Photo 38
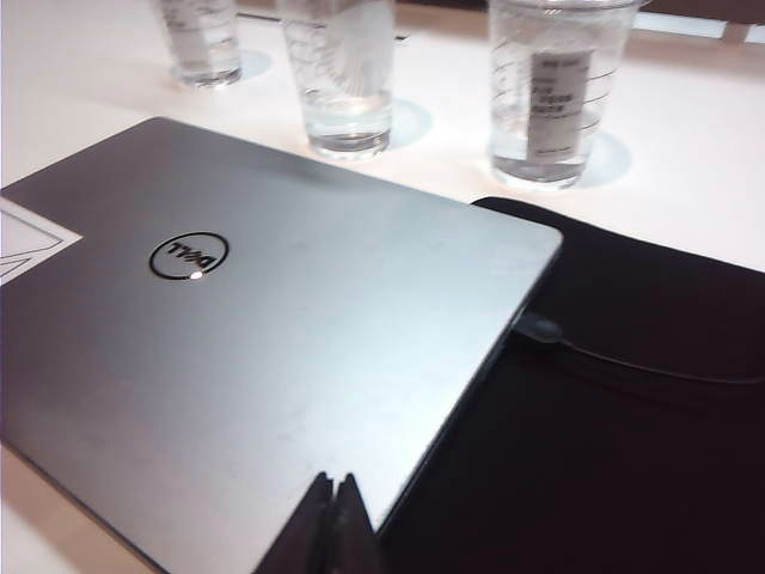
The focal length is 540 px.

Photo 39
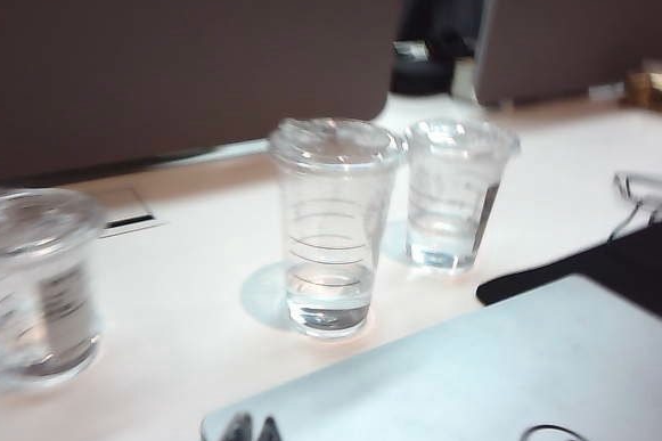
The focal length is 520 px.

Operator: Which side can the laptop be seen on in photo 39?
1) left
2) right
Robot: 2)
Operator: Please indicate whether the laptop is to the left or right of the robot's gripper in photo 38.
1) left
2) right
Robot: 1)
